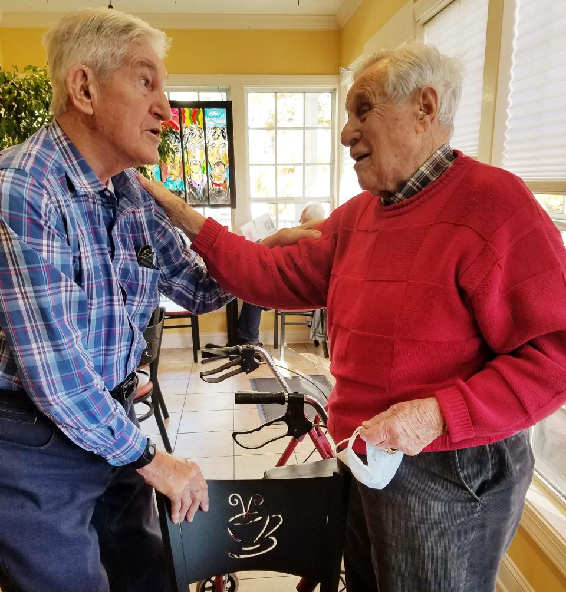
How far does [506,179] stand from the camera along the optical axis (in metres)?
0.94

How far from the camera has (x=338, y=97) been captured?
15.1ft

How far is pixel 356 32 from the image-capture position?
388cm

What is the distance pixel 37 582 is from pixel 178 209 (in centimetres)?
95

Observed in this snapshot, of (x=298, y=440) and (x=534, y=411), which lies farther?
(x=298, y=440)

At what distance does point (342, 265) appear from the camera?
118 cm

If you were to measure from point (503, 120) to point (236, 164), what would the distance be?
125 inches

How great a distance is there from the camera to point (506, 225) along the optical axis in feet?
2.95

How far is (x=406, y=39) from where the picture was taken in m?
2.69

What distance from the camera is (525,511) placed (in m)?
1.64

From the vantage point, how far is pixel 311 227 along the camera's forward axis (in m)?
1.44

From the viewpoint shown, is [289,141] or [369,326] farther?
[289,141]

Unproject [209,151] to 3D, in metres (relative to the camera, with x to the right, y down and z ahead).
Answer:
(-0.75, -1.47, 4.60)

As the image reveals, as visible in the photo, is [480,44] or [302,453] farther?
[302,453]

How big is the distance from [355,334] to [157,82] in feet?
2.39

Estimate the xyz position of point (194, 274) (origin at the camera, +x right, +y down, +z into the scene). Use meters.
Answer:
(-0.27, -0.06, 1.38)

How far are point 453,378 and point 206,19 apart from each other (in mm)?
4435

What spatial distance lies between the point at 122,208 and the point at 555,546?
1.68m

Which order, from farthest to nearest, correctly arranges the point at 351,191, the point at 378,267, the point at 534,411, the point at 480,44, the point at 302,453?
the point at 351,191 → the point at 302,453 → the point at 480,44 → the point at 378,267 → the point at 534,411

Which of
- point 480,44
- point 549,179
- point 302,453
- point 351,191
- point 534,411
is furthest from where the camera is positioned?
point 351,191

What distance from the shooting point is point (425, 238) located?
983mm

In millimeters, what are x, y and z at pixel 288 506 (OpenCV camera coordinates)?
(12, 445, 962)

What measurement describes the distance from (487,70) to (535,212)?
129 centimetres
